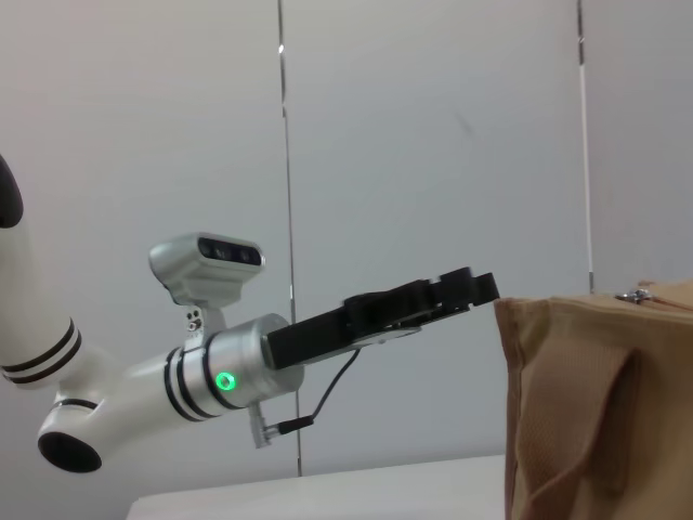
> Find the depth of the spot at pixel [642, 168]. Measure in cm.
79.6
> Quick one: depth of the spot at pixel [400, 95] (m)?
0.808
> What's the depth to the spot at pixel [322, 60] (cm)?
79.4
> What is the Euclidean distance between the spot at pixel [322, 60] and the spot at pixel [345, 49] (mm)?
33
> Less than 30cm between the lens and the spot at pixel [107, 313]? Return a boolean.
False
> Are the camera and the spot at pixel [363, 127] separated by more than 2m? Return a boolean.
False
